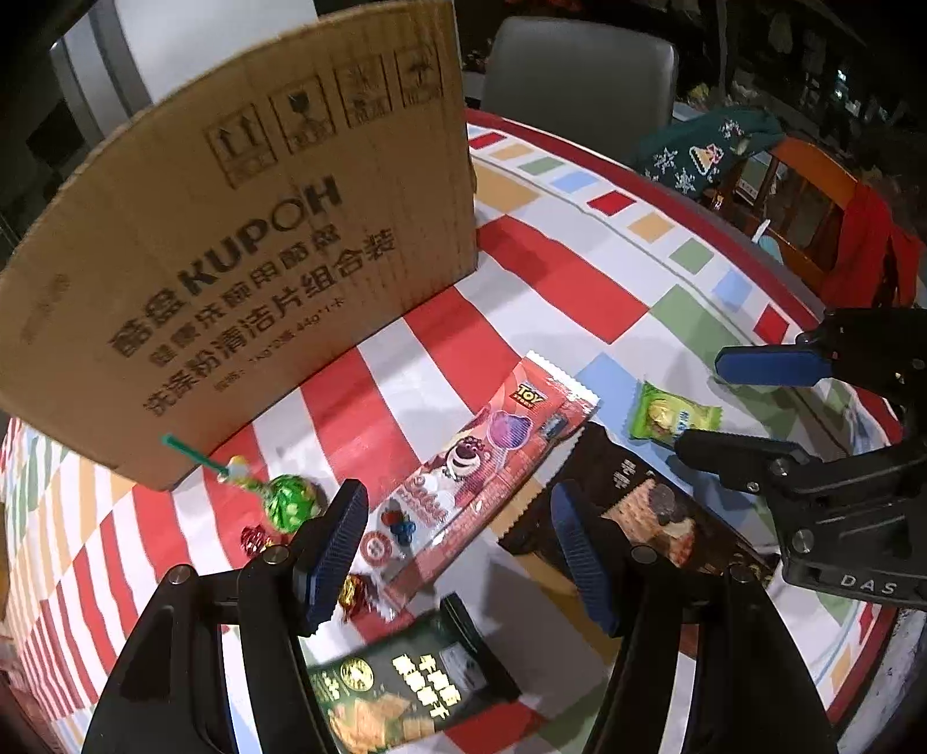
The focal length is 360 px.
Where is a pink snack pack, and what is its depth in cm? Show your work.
Location: (455, 493)
Endpoints: (438, 453), (497, 512)
Apparent span = √((497 − 438)² + (512 − 453)²) = 83 px
True span ≈ 3.3 cm
Depth = focal length × true span / apparent span = 360 × 3.3 / 83 = 14.3 cm
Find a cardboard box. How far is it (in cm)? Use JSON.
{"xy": [291, 202], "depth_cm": 9.8}
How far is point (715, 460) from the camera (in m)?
0.102
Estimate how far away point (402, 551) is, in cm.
12.4
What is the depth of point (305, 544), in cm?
7.8
